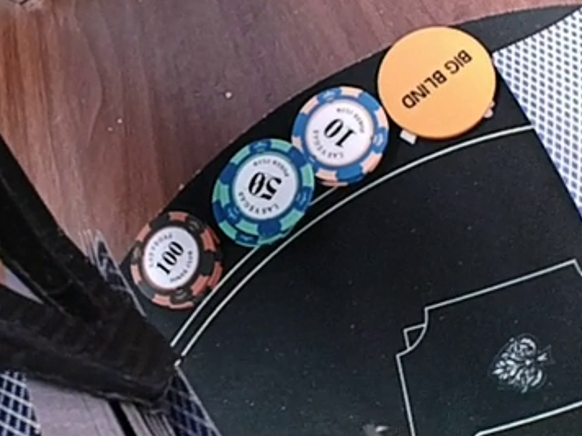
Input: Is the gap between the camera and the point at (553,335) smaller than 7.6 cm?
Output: no
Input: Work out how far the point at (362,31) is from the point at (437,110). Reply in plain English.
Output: Looks like 5.4 cm.
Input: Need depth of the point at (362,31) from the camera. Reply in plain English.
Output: I'd estimate 23.7 cm.
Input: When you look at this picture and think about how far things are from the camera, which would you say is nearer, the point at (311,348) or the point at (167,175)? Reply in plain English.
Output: That's the point at (311,348).
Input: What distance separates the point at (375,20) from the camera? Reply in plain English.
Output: It's roughly 23.6 cm from the lens.
